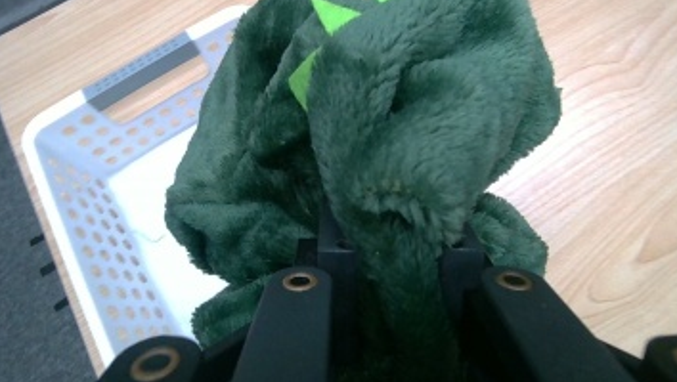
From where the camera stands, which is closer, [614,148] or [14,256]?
[614,148]

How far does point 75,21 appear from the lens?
1.283ft

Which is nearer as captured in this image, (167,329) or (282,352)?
(282,352)

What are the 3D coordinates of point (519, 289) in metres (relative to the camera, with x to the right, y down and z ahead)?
(0.031, 0.017, 0.070)

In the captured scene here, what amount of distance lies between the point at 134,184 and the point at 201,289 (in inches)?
4.05

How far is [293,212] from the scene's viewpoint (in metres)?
0.115

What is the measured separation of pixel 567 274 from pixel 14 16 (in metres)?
1.535

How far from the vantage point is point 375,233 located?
7.7 cm

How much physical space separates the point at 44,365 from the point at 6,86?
77.1 cm

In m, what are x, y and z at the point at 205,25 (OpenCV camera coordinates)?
(-0.089, -0.111, 0.278)

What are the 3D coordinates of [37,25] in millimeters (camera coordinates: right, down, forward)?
(-288, -158, 396)

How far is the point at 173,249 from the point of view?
307mm

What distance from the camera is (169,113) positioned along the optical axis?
314 mm

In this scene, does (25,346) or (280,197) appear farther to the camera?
(25,346)

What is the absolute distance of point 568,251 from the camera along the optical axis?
0.919ft

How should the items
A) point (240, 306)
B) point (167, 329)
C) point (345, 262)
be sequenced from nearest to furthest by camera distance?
point (345, 262) < point (240, 306) < point (167, 329)

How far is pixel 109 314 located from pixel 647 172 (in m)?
0.363

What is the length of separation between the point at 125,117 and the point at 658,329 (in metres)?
0.388

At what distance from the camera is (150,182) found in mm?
325

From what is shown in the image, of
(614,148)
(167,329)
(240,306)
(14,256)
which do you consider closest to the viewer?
(240,306)

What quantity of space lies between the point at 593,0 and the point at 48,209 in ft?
1.411

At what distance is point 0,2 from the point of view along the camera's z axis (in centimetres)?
118.8

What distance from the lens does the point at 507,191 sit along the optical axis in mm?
297
